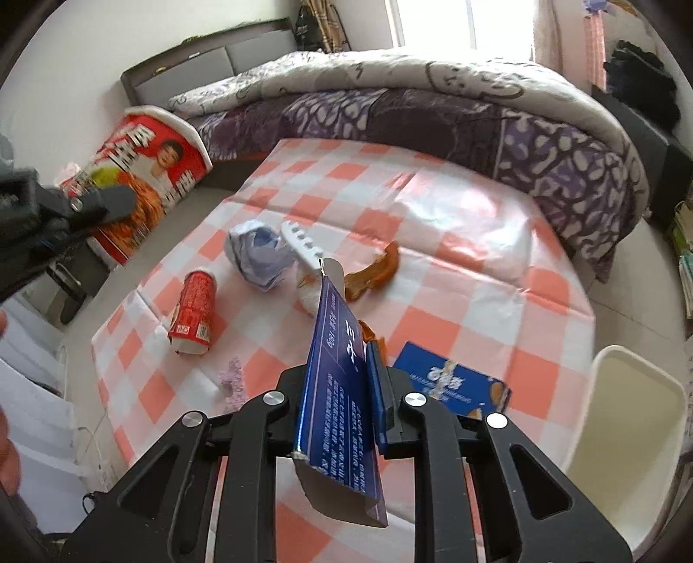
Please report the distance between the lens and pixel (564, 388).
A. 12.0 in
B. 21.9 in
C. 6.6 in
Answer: C.
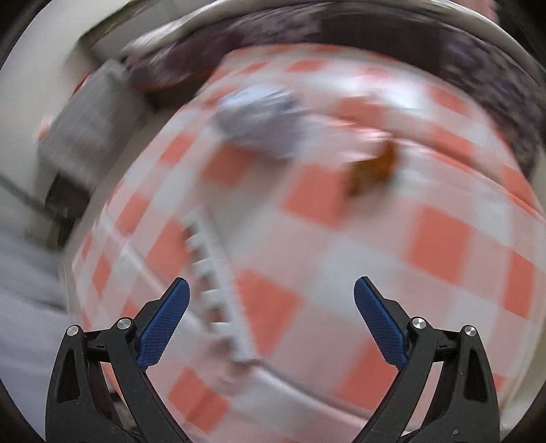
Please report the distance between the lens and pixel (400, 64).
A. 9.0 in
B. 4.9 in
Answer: A.
